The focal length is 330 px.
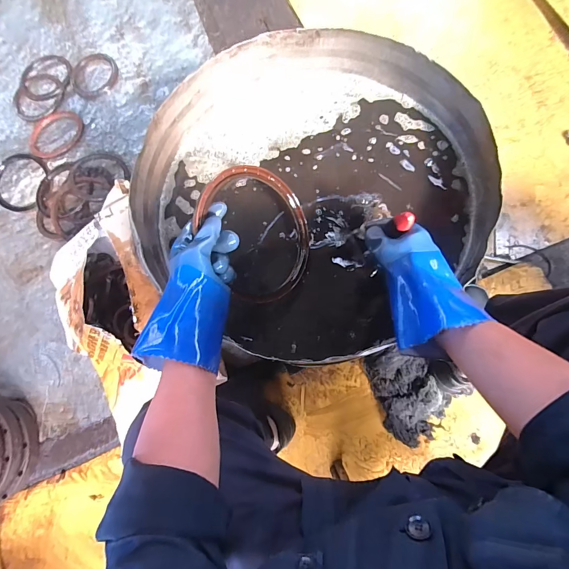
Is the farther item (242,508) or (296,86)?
(296,86)

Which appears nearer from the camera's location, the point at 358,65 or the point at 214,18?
the point at 358,65

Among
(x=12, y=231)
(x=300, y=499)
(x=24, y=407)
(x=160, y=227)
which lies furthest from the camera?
(x=12, y=231)

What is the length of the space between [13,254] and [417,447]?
3.874ft

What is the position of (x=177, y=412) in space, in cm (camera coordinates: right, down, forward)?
(-10.9, 13.0, 33.0)

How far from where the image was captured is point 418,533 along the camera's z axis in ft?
0.811

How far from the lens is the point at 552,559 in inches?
6.98

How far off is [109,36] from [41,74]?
0.235 meters

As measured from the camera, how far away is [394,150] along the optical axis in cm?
59.4

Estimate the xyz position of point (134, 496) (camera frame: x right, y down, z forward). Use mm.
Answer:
(-132, 187, 285)

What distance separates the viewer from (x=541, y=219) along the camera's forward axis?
2.823 ft

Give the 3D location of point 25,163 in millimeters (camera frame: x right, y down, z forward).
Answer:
(-744, -347, 945)

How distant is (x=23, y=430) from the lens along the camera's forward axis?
2.528ft

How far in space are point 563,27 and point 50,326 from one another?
1626 millimetres

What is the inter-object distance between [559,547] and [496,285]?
77.1 centimetres

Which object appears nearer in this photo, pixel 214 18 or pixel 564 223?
pixel 564 223

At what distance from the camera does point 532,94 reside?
0.926 metres

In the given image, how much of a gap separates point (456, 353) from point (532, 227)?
2.305 feet

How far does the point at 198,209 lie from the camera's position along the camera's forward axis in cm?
41.8

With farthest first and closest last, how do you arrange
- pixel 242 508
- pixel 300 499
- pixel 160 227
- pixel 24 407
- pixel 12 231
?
pixel 12 231
pixel 24 407
pixel 160 227
pixel 300 499
pixel 242 508

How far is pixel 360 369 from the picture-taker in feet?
2.673

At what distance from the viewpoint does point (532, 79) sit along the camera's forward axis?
0.931 m

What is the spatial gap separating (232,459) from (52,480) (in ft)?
2.406
